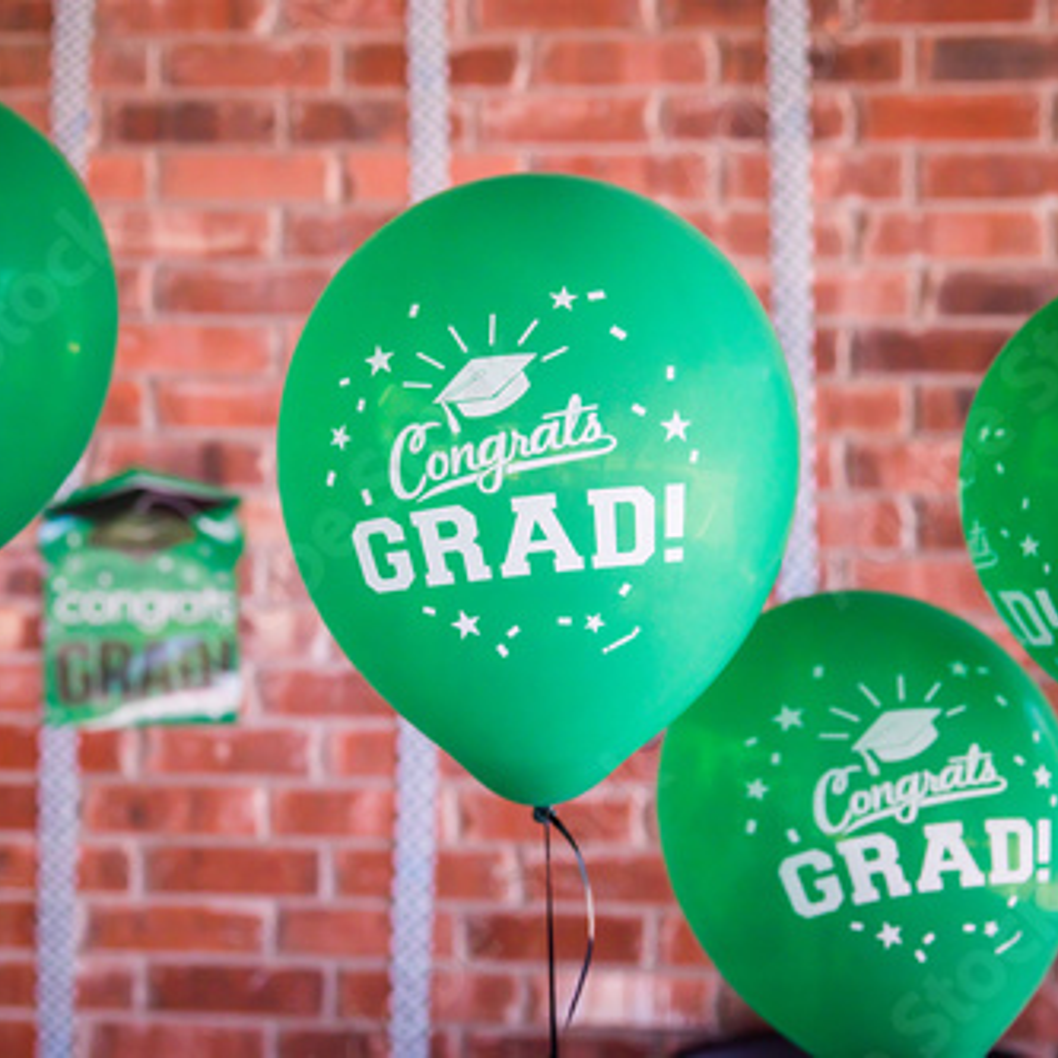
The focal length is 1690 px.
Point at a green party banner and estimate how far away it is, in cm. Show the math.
Location: (141, 605)
Edges: (135, 725), (147, 471)
Apparent size = √((147 - 135)² + (725 - 471)²) = 254 px
Real size ≈ 25.0 cm
Depth = focal length × real size / apparent size = 1690 × 25.0 / 254 = 166.3 cm
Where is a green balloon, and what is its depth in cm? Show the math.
Location: (538, 474)
Edges: (532, 176), (538, 799)
Apparent size = √((538 - 532)² + (799 - 176)²) = 623 px
Real size ≈ 38.5 cm
Depth = focal length × real size / apparent size = 1690 × 38.5 / 623 = 104.4 cm
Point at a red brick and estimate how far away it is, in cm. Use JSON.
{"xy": [1011, 173], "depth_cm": 164.6}
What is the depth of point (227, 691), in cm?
166.1
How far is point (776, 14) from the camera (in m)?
1.66
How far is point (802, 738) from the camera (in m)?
1.22
